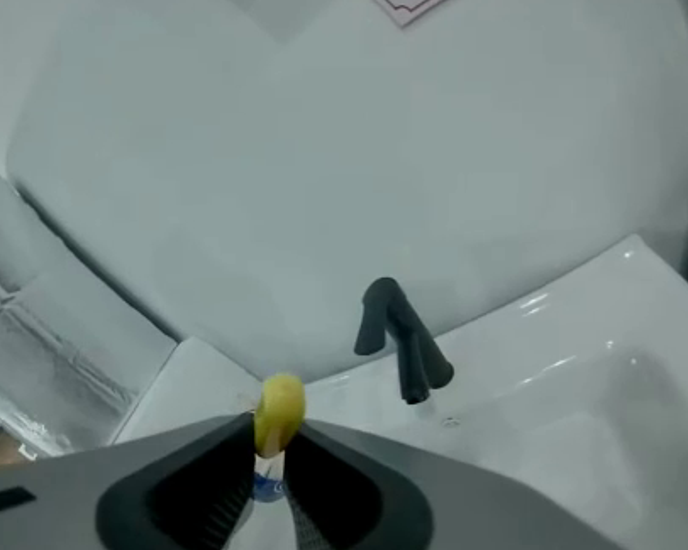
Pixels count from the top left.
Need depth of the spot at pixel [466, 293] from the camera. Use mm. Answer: It's 383 mm away.
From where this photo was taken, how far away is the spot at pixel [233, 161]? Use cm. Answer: About 30.2 cm from the camera.
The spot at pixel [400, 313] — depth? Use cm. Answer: Maybe 27.7 cm.
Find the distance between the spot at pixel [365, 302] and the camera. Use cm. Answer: That's 27.5 cm.
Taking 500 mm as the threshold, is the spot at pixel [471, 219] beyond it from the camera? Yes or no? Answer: No.
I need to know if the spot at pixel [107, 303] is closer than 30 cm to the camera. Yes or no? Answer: No.
